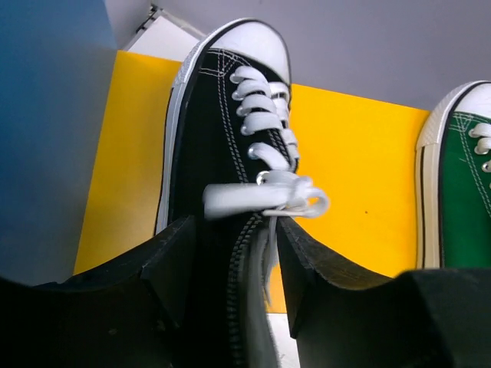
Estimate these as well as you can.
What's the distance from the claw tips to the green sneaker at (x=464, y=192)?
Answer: Roughly 20.8 centimeters.
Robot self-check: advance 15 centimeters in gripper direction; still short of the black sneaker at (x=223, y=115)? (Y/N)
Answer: N.
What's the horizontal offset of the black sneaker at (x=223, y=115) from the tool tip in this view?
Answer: 0.8 centimeters left.
